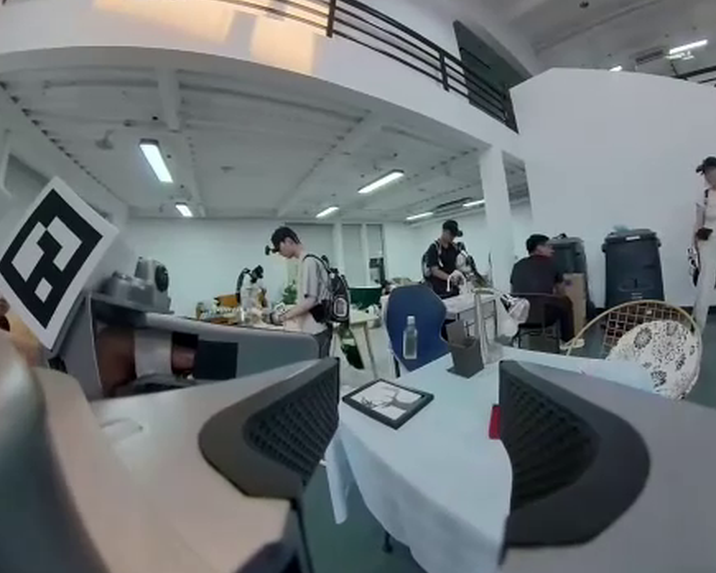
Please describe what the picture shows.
The picture shows a gripper's view of a white indoor workspace with a cloth-covered table in front and several people standing or sitting in the background.
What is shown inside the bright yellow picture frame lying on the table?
The frame is black, not yellow.
Estimate the true distance between the spot at (586, 282) and the spot at (387, 267). (Unit: metres) Round it. Number only.
4.0
Based on this photo, what's the distance between the spot at (542, 221) and the spot at (389, 400), in metres? Round it. Number only.
3.2
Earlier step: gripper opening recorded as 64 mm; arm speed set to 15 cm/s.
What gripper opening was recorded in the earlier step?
The recorded gripper opening was 64 mm.
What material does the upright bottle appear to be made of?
The bottle appears to be made of clear plastic.
